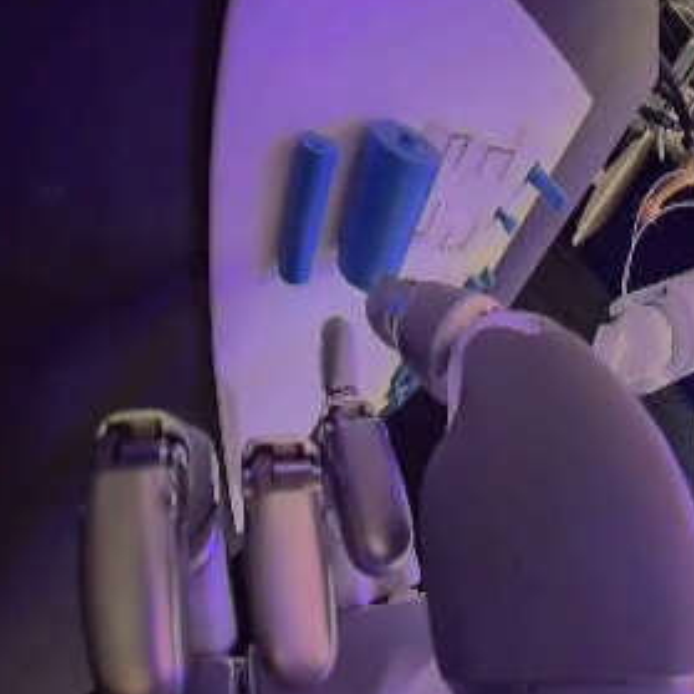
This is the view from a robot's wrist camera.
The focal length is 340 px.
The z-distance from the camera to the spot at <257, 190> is 0.12 m.
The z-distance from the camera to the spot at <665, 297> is 0.30 m.
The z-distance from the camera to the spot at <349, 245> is 0.15 m.
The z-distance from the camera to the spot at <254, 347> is 0.17 m.
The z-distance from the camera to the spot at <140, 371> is 0.13 m.
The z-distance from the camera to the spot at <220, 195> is 0.11 m.
